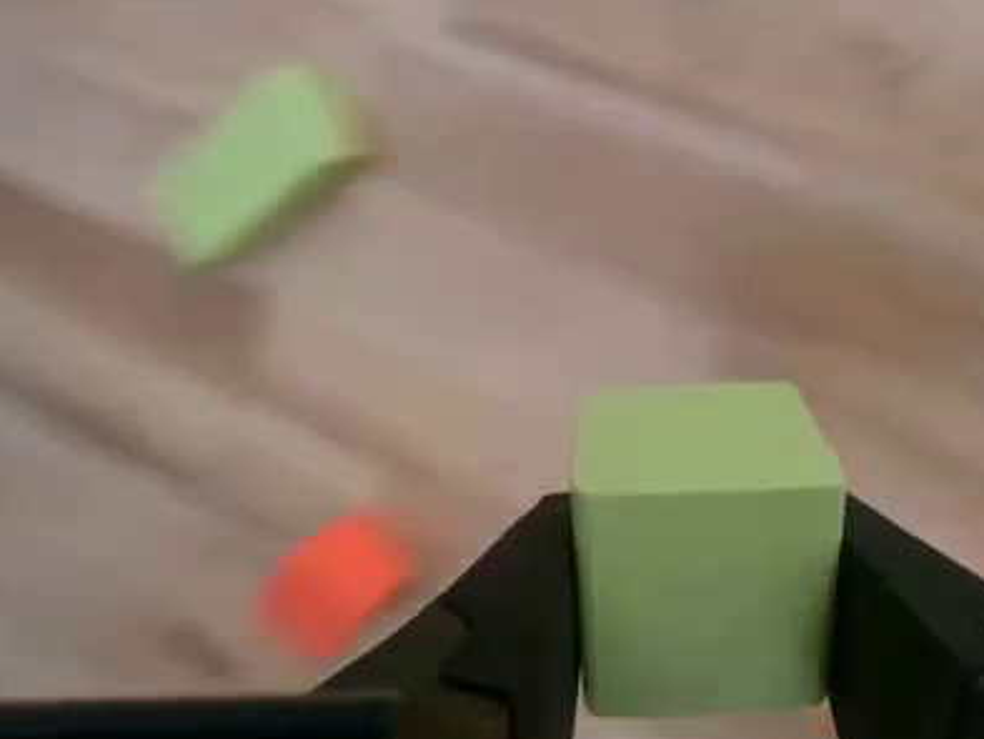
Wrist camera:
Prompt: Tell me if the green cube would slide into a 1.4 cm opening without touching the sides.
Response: No.

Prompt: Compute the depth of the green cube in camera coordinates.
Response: I'd estimate 8.6 cm.

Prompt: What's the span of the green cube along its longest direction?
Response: I'd guess 4.0 cm.

